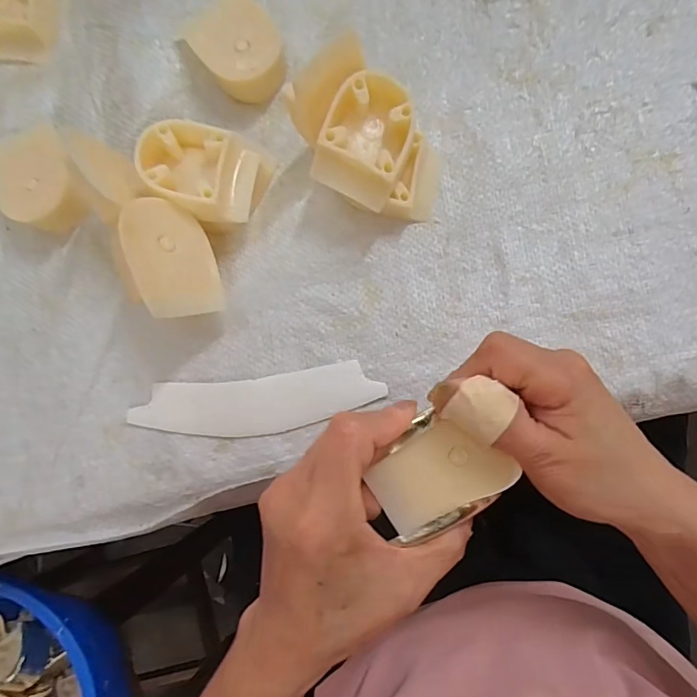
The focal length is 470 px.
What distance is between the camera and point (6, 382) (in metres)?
0.330

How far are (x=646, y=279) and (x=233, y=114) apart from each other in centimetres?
28.1

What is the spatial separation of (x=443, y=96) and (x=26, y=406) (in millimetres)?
326

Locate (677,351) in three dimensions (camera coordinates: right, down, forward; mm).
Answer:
(197, 2, 263)

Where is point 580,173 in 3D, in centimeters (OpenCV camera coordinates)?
(14.5, -10.6, 29.5)

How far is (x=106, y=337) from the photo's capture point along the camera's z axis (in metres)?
0.320

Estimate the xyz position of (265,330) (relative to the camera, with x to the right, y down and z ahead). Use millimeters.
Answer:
(-50, -9, 310)

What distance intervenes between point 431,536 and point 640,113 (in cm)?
28.7

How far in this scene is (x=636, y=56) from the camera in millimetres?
303

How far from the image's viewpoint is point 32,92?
367 millimetres

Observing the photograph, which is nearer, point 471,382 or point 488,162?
point 471,382

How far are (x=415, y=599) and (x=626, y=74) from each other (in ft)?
1.090

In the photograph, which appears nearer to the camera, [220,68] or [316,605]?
[316,605]

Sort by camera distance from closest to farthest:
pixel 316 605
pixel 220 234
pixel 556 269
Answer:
pixel 316 605 < pixel 556 269 < pixel 220 234

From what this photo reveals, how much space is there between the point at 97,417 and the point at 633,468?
0.303 m

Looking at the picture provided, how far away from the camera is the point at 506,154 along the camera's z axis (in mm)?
303

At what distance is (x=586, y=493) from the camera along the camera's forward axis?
0.176 meters

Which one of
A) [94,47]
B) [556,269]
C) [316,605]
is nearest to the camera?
[316,605]

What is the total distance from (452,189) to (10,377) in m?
0.305

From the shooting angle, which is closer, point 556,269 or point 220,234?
point 556,269

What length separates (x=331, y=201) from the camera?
315mm

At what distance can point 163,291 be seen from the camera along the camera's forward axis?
275 mm

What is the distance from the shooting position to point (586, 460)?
175 millimetres
